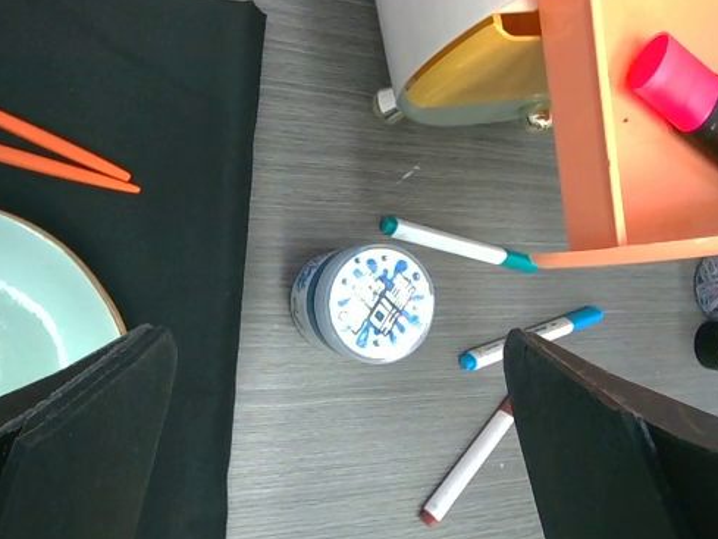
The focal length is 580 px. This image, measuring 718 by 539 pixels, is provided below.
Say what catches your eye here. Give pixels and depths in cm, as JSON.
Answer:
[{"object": "black mat", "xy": [71, 74], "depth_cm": 31.2}, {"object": "round blue-patterned tin", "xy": [364, 301], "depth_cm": 30.2}]

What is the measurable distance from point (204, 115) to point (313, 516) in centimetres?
25.2

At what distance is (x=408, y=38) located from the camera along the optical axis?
265 millimetres

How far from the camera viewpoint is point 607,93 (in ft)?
0.637

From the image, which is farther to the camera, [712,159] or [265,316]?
[265,316]

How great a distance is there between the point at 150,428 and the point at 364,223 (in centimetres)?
26.2

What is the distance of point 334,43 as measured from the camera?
1.231 feet

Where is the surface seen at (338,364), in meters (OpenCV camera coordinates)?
(-0.013, 0.061, 0.367)

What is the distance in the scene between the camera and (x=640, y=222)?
0.767 ft

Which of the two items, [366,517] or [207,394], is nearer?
[207,394]

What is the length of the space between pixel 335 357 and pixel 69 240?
169 mm

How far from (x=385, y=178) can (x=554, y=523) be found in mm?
293

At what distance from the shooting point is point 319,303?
301 mm

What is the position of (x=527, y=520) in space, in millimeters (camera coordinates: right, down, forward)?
(121, 180, 414)

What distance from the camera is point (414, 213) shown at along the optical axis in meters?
0.392

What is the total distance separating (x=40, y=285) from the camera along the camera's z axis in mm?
291

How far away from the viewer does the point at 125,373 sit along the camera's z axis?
11.6 cm

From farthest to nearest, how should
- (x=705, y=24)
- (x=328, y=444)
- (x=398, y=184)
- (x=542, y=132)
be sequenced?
(x=542, y=132) → (x=398, y=184) → (x=328, y=444) → (x=705, y=24)
